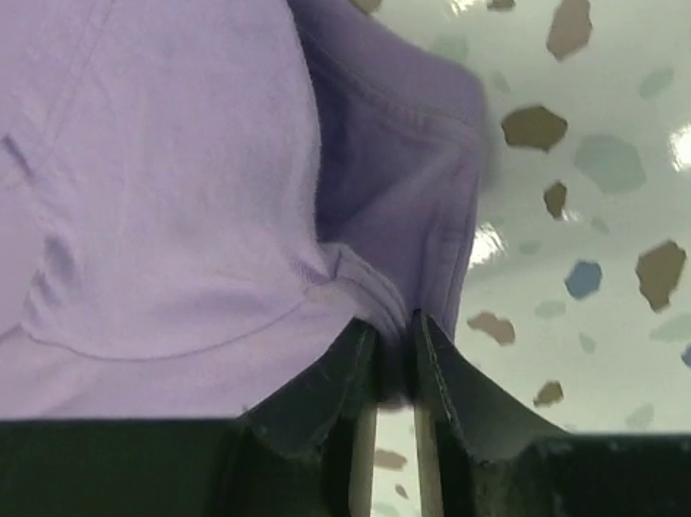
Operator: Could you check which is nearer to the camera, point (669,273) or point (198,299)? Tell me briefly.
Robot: Point (669,273) is closest.
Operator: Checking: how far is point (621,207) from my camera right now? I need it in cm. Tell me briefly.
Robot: 18.5 cm or so.
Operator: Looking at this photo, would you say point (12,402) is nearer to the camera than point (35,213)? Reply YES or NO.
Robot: NO
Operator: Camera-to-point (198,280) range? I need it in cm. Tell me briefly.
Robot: About 27.6 cm from the camera.
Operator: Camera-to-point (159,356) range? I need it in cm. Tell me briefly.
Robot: Maybe 30.4 cm.
